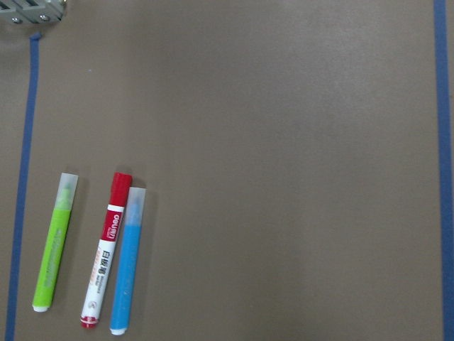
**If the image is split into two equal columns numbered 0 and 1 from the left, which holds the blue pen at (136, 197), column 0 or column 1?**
column 0

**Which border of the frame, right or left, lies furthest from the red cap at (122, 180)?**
right

